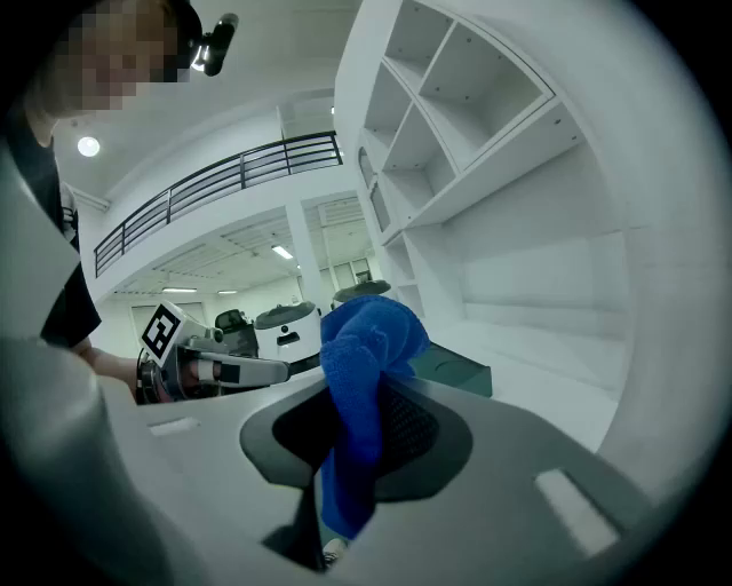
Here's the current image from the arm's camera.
Point to the cloth, then give the depth in cm. (Use absent if it's out of view.)
(357,395), 7.8 cm
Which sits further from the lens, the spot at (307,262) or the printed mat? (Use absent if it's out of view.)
absent
Is the spot at (484,297) nearer to the camera than the spot at (378,342), or the other way round?
spot at (378,342)
